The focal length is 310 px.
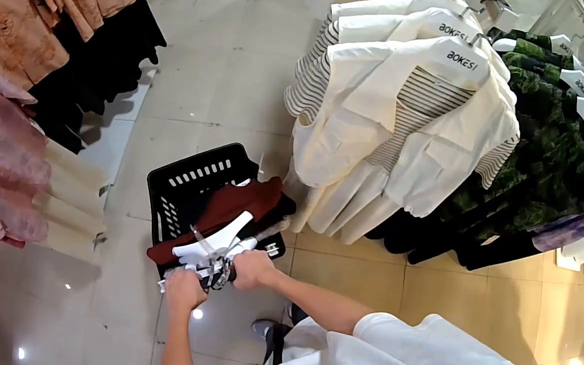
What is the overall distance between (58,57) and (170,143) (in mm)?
822

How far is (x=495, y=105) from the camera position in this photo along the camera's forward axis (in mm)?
405

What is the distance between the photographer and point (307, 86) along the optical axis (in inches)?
20.48

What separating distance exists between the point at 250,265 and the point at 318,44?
1.447ft

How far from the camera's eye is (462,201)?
32.92 inches

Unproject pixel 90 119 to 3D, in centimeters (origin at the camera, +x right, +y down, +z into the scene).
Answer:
(-120.7, -41.3, 154.0)

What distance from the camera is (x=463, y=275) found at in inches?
59.62

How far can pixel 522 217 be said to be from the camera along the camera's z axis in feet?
2.325

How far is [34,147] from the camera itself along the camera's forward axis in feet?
2.349

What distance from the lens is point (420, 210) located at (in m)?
0.719

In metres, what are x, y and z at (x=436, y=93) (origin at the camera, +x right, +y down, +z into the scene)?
(0.247, -0.155, 0.466)

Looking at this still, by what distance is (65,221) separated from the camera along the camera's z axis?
1004 millimetres

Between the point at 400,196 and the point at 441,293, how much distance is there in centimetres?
110.7

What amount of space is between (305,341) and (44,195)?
966 mm

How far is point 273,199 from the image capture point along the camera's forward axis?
75.4 centimetres

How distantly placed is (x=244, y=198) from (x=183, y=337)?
1.344 ft

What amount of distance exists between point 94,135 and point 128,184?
40.6 centimetres

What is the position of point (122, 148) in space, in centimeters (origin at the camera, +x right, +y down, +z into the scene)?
(-94.7, -21.0, 153.3)
